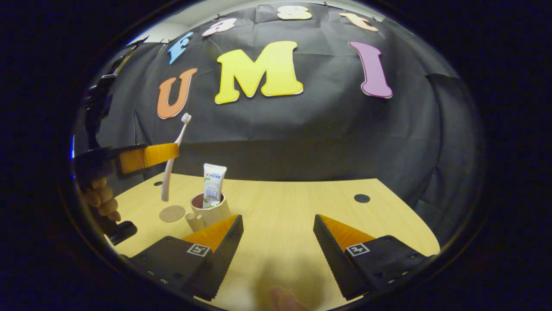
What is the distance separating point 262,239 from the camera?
24.8cm

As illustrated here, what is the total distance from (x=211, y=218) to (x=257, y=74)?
1.762 feet

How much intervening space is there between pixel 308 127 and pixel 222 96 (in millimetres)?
373

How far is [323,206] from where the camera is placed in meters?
0.360

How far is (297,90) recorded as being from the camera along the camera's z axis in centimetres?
41.6

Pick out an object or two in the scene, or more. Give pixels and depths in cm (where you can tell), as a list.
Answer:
- beige cup (211,212): 22.1 cm
- upright white toothpaste (212,185): 25.8 cm
- round brown coaster (171,213): 29.8 cm
- pale pink toothbrush (167,181)

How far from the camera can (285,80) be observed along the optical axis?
0.414 metres

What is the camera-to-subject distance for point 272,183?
0.530m

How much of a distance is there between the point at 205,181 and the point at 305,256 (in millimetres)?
262

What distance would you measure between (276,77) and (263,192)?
1.529ft

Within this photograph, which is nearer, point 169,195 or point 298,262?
point 298,262

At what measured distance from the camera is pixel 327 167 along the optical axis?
0.506 metres

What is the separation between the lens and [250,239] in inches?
9.66

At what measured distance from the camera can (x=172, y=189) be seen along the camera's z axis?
17.74 inches

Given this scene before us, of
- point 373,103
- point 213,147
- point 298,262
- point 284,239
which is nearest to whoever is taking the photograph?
point 298,262

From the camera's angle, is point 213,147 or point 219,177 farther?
point 213,147

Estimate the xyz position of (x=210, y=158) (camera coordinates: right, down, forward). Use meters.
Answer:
(-0.294, -0.001, 0.565)

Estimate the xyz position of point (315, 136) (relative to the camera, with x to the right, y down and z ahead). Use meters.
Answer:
(0.133, -0.089, 0.459)
